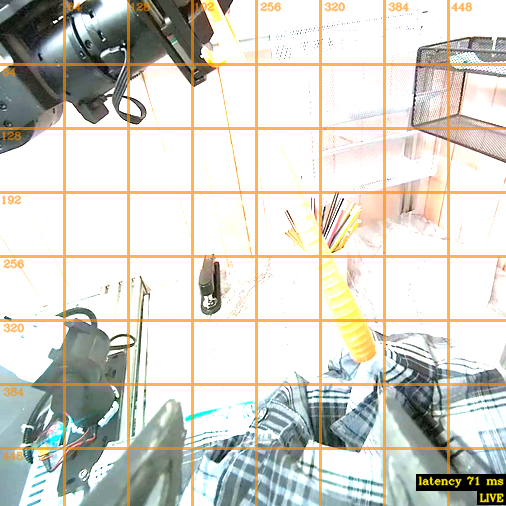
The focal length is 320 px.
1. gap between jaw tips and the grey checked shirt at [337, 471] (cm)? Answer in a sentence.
Measured from the fingertips, the grey checked shirt at [337, 471] is 16.8 cm away.
